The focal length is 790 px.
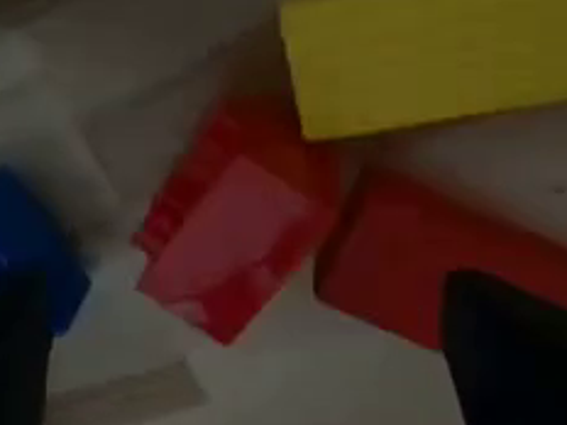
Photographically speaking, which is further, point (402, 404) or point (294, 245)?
point (402, 404)

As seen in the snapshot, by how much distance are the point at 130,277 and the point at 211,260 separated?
0.122ft

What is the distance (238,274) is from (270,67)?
0.038 m

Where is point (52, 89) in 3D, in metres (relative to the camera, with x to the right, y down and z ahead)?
(-0.045, -0.024, 0.148)

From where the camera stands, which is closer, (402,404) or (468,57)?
(468,57)

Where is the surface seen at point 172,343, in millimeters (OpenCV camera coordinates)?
(-25, 28, 172)

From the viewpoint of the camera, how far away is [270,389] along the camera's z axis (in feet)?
0.576

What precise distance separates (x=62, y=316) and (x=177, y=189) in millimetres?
35

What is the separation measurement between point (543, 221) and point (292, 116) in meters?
0.051

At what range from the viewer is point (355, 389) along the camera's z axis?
0.570 feet

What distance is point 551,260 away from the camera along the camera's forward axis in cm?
14.8

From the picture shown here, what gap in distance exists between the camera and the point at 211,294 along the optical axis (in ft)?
0.452

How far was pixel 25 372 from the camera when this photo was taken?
0.290 ft

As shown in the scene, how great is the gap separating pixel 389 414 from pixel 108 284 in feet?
0.217

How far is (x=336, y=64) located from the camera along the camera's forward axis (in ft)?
0.422

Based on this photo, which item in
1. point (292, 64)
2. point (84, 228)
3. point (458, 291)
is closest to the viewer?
point (458, 291)

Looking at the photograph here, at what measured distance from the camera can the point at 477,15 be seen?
12.4 cm

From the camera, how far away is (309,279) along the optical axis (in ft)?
0.534

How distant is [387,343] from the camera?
0.168 metres

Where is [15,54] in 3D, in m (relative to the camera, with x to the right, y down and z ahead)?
(-0.051, -0.030, 0.146)

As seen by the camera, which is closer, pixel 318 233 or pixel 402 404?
pixel 318 233

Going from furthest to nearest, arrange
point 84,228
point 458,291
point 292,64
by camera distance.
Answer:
point 84,228 > point 292,64 > point 458,291

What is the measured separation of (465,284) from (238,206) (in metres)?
0.041
